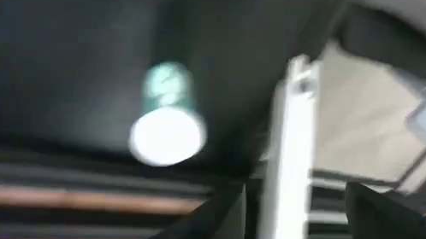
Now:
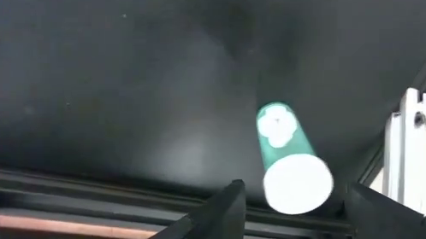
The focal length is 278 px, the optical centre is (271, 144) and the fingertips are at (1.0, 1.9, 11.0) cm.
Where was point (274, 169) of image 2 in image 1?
[144, 119]
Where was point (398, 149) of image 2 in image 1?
[281, 114]
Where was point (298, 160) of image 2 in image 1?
[166, 113]
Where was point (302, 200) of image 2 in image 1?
[173, 150]
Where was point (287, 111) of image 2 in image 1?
[177, 72]
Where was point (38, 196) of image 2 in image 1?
out of view
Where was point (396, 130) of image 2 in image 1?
[281, 97]
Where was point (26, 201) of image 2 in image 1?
out of view
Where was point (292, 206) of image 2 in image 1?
[165, 156]
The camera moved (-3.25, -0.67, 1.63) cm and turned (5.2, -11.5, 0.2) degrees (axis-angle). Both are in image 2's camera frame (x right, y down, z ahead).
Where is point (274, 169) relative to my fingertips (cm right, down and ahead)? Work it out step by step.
Match in image 1: (144, 119)
Lens distortion: small
With the camera's turn undone = (144, 119) rotated by (-5.2, 11.5, -0.2) degrees = (207, 146)
Shift in x = 207 − 274 = -67 px
Pixels from centre = 207 − 271 = -64 px
Depth = (focal length × move right − pixels from centre × move ahead) / shift = (278 × (-3.25) − (-64) × 1.63) / (-67) = (-903.5 − (-104.32)) / (-67) = -799.18 / (-67) = 11.9 cm
Right of the camera = (x − centre x) × depth / focal length = (274 − 271) × 11.9 / 278 = 0.1 cm
Down from the camera = (y − centre y) × depth / focal length = (169 − 144) × 11.9 / 278 = 1.1 cm
From the fingertips = (right, down, depth) − fingertips = (0.1, 1.1, 11.9) − (1.0, 1.9, 11.0) = (-0.9, -0.8, 0.9) cm
Would closing now pinch that exact spot? maybe
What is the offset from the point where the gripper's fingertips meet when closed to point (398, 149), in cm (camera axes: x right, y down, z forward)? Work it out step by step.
Match in image 1: (281, 114)
Lens distortion: small
With the camera's turn undone = (281, 114) rotated by (-5.2, 11.5, -0.2) degrees = (338, 139)
Shift in x = 338 − 398 = -60 px
Pixels from centre = 338 − 271 = 67 px
Depth = (focal length × move right − pixels from centre × move ahead) / shift = (278 × (-3.25) − 67 × 1.63) / (-60) = (-903.5 − 109.21) / (-60) = -1012.71 / (-60) = 16.9 cm
Right of the camera = (x − centre x) × depth / focal length = (398 − 271) × 16.9 / 278 = 7.7 cm
Down from the camera = (y − centre y) × depth / focal length = (149 − 144) × 16.9 / 278 = 0.3 cm
From the fingertips = (right, down, depth) − fingertips = (7.7, 0.3, 16.9) − (1.0, 1.9, 11.0) = (6.7, -1.6, 5.9) cm
Would closing now pinch that exact spot? no
